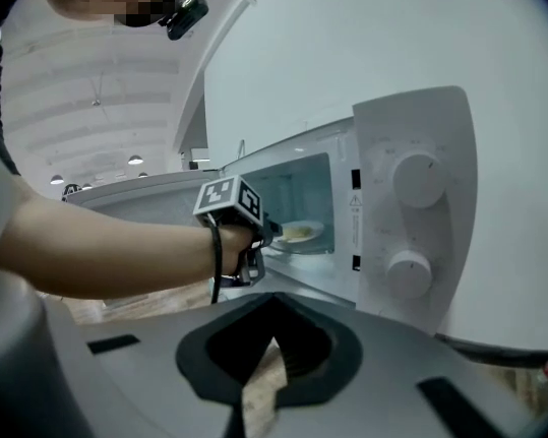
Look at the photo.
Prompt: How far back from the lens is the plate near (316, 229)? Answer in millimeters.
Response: I'd say 406 millimeters.

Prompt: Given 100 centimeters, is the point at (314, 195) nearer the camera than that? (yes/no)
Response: Yes.

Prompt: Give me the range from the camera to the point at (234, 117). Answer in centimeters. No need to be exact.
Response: It's roughly 93 centimeters from the lens.

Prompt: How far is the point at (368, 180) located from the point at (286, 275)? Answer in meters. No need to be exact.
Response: That's roughly 0.25 meters.

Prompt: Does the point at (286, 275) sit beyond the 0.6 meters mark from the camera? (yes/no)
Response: No.

